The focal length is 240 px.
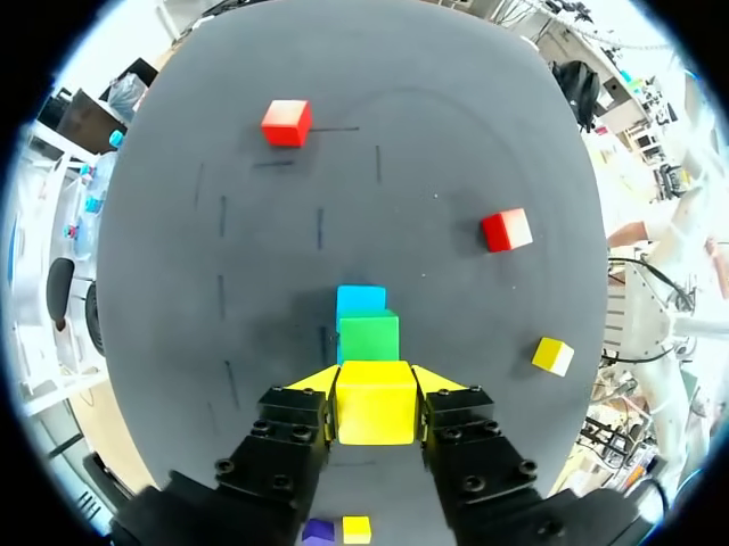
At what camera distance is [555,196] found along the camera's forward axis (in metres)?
0.21

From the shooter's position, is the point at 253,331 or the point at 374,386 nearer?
the point at 374,386

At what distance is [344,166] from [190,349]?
0.676ft

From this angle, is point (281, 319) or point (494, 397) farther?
point (494, 397)

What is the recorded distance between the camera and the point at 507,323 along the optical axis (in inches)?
7.68

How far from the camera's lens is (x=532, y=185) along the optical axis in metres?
0.20

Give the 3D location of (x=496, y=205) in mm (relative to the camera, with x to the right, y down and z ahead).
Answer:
(112, -68, 196)

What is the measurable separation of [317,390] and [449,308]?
5.32 inches

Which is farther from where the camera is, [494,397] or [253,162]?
[494,397]

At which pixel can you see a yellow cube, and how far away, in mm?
[374, 402], 83 mm

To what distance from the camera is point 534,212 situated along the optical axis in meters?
0.20

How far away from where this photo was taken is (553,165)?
0.691 ft

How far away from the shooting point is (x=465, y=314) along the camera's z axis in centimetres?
18.9

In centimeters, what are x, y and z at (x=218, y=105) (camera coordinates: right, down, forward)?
(-16.6, -18.3, 16.1)

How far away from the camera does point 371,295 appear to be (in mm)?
149

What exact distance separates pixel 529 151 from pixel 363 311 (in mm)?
254

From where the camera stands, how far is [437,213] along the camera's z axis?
0.19 metres

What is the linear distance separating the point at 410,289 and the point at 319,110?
0.18 m
